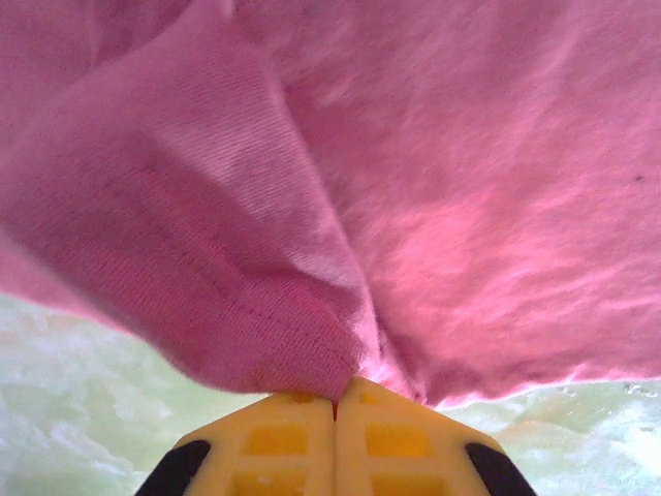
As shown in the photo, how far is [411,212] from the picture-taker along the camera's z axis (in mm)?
131

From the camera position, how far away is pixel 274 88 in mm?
101

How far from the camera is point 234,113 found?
0.098 meters

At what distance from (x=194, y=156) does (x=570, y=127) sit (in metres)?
0.103

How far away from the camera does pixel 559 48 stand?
0.345 ft

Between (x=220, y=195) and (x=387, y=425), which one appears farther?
(x=220, y=195)

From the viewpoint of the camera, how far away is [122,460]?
0.210m

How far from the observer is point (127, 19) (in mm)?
109

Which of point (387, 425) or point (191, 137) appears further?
point (191, 137)

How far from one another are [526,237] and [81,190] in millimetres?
127

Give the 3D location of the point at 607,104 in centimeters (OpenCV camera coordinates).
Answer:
(7.6, -3.9, 11.1)

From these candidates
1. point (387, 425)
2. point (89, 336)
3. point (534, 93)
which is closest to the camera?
point (387, 425)

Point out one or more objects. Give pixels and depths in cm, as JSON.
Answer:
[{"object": "pink t-shirt", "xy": [434, 207], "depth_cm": 12.9}]

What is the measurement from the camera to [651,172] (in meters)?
0.119

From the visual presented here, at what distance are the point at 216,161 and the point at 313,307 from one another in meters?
0.043

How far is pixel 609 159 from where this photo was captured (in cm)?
11.8

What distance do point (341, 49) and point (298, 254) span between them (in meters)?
0.057

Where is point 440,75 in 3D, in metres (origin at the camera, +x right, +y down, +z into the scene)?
(0.030, -0.047, 0.111)
